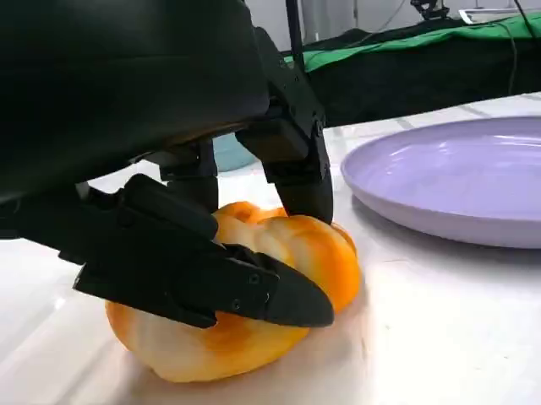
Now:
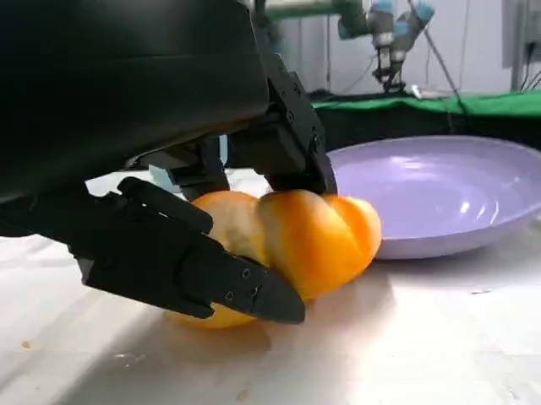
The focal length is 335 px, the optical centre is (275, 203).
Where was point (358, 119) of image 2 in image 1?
[405, 60]
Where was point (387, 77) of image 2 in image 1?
[427, 5]
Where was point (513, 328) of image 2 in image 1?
out of view
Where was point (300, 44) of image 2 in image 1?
out of view
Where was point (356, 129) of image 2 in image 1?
[403, 72]
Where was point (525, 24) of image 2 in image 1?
out of view
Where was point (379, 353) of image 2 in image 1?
out of view
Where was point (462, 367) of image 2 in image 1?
out of view
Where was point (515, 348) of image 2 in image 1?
out of view
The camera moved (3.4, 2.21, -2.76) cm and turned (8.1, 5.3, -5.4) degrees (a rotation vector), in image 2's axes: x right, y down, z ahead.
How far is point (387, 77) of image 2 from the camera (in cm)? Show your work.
In image 1: (427, 5)
Lens distortion: too large to triangulate
Depth ≈ 122.7 cm
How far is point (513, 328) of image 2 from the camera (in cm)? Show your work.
In image 1: out of view, so can't triangulate
Depth ≈ 13.2 cm
